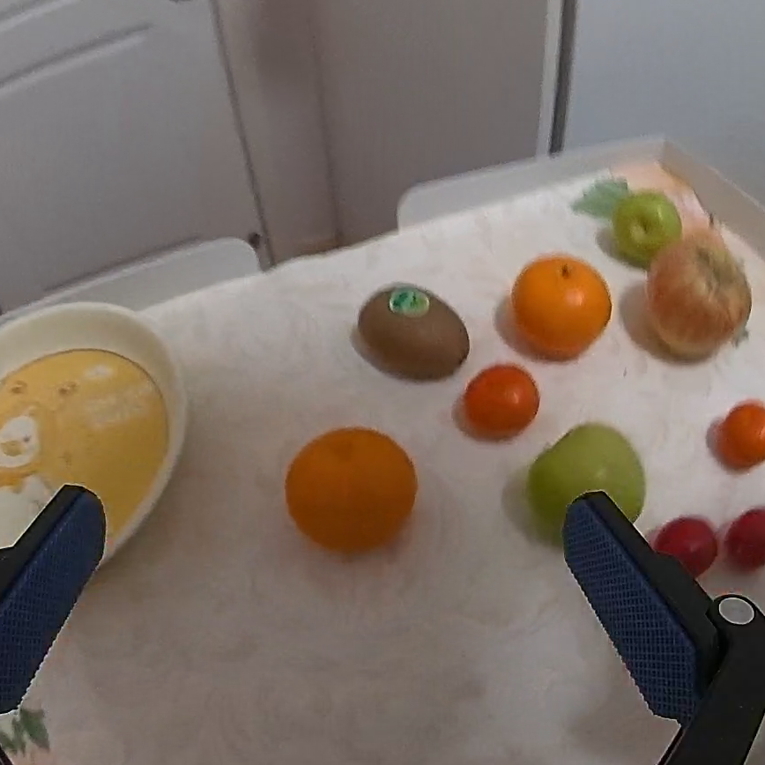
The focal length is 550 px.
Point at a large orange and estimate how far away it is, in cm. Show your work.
Pixel: (352, 484)
Endpoints: (299, 451), (402, 525)
Size in the image = √((402 - 299)² + (525 - 451)²) = 127 px
Physical size ≈ 5.4 cm
Depth = focal length · physical size / size in the image = 550 · 5.4 / 127 = 23.4 cm
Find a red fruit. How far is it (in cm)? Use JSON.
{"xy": [690, 539], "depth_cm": 19.0}
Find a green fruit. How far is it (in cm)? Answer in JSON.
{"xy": [592, 456], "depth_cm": 20.2}
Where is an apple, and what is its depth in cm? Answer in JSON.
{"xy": [646, 221], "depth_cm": 32.0}
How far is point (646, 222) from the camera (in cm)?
32.0
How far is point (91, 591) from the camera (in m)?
0.229
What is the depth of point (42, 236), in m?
1.137
